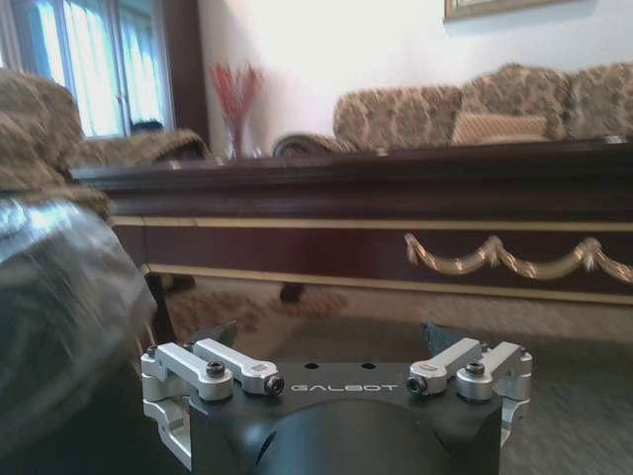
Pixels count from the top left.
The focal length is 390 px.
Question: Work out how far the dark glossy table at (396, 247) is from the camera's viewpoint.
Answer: Around 0.57m.

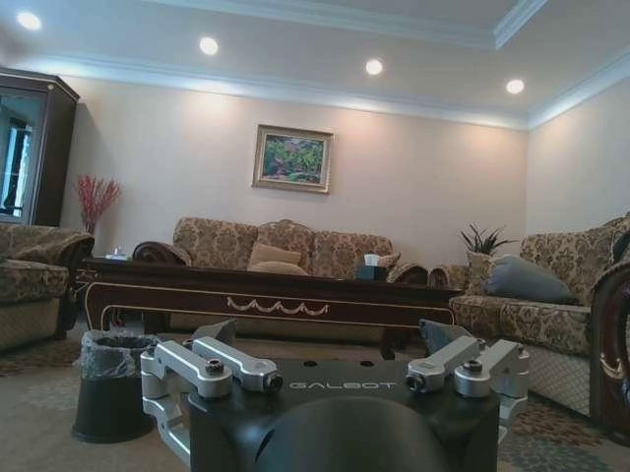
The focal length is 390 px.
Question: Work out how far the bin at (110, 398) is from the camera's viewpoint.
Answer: Around 1.08m.

